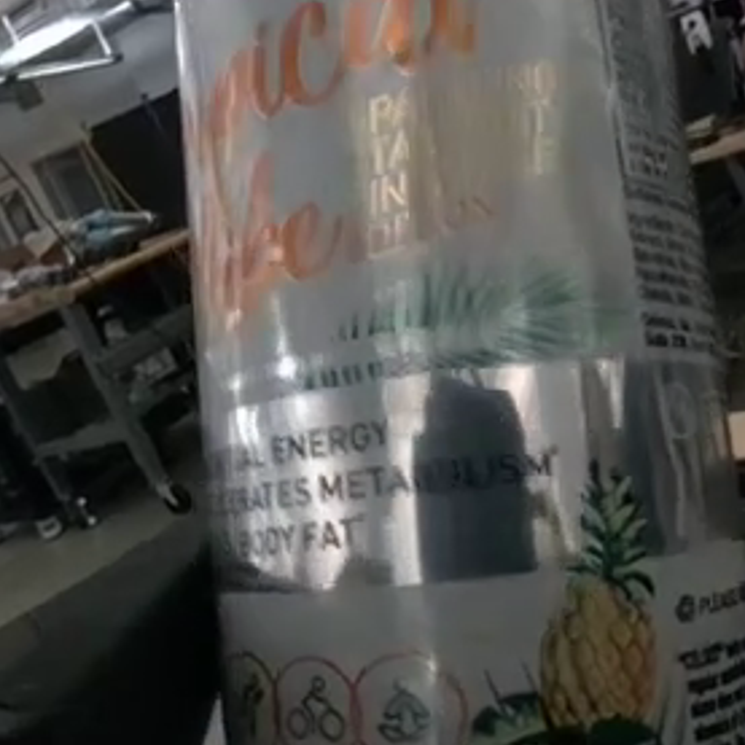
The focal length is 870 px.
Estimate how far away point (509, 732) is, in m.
0.074
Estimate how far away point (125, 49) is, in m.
5.217
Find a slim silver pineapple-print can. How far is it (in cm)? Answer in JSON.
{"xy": [496, 695], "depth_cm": 7.4}
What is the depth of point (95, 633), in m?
0.070
